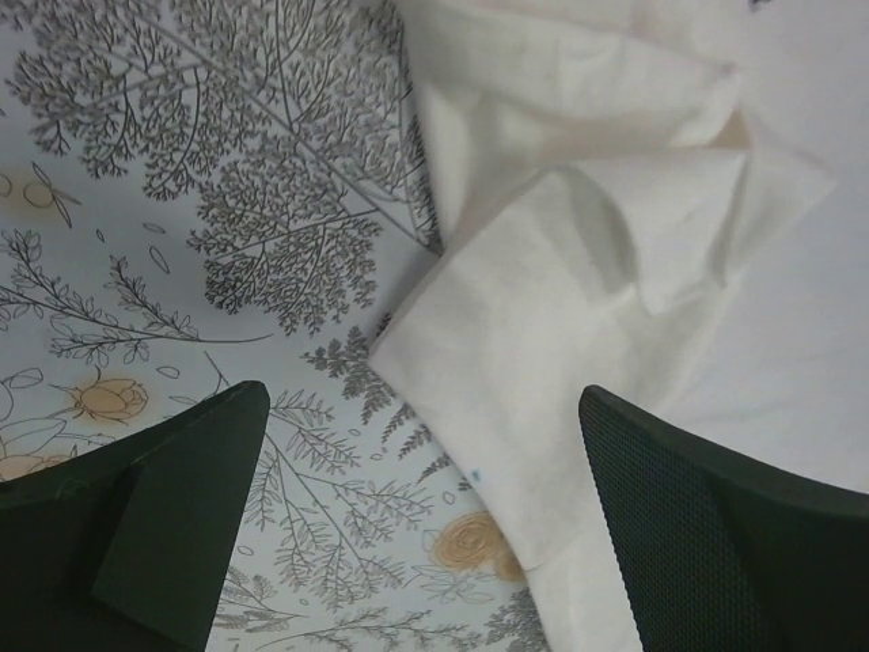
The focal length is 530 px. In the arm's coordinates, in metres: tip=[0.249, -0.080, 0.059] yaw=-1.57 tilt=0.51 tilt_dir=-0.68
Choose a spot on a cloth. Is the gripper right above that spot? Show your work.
Cloth: at (547, 200)
Spot straight below the gripper: (377, 324)
Offset right in the image: about 0.062 m
Offset up in the image: about 0.040 m
Image right, in the arm's axes = (cos(yaw), sin(yaw)) = (cos(-1.57), sin(-1.57)) = (0.001, -1.000)
Image up, in the arm's axes = (-sin(yaw), cos(yaw)) = (1.000, 0.001)
Move = offset right * image right + offset up * image up = 0.062 * (0.001, -1.000) + 0.040 * (1.000, 0.001) = (0.040, -0.062) m
Target = tip + move = (0.249, -0.080) + (0.040, -0.062) = (0.289, -0.142) m
Distance to move = sqrt(0.040^2 + (-0.062)^2) = 0.074 m
Lined up (within 0.02 m)? 0.074 >= 0.02, so no
